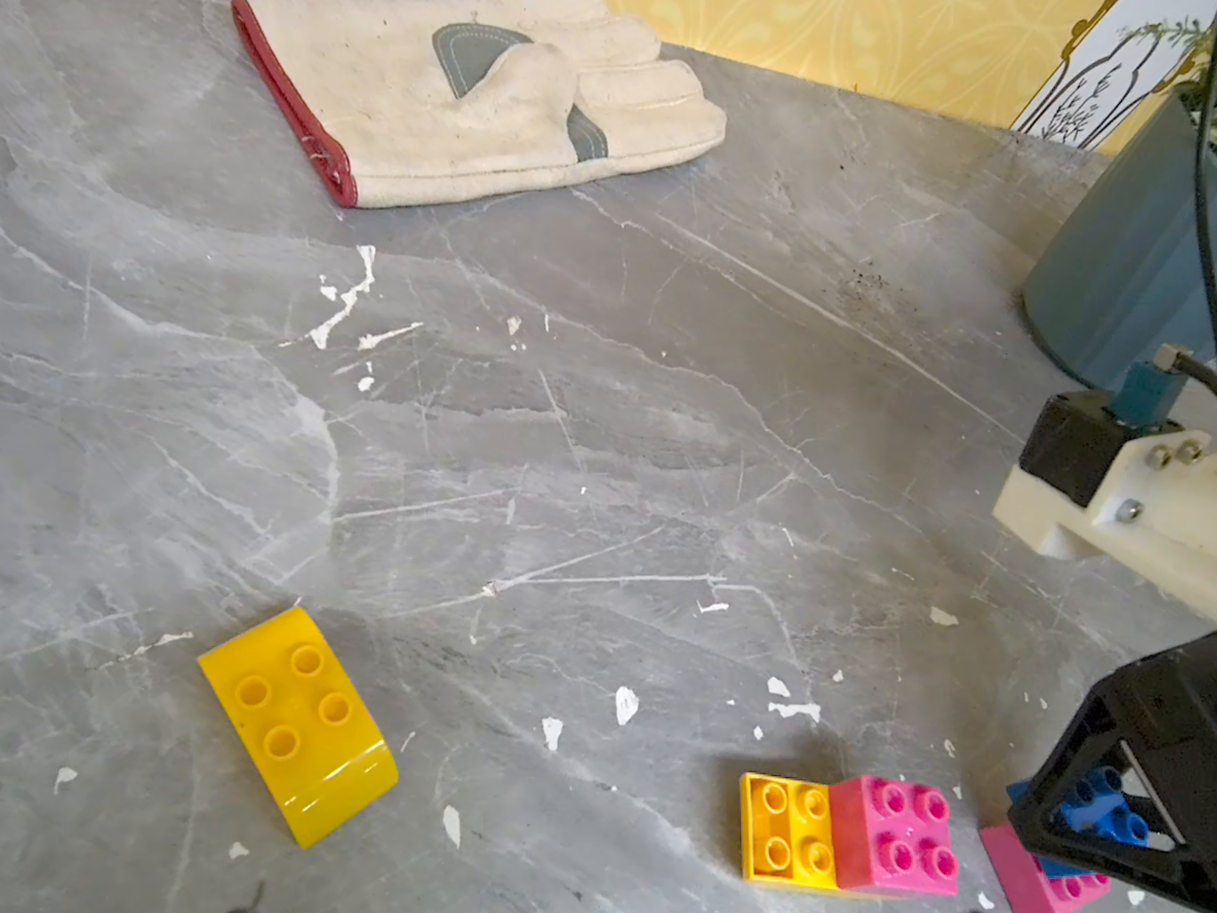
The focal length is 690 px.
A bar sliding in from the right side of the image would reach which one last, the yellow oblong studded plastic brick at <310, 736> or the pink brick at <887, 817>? the yellow oblong studded plastic brick
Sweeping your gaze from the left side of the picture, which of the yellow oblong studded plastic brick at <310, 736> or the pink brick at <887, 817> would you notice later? the pink brick
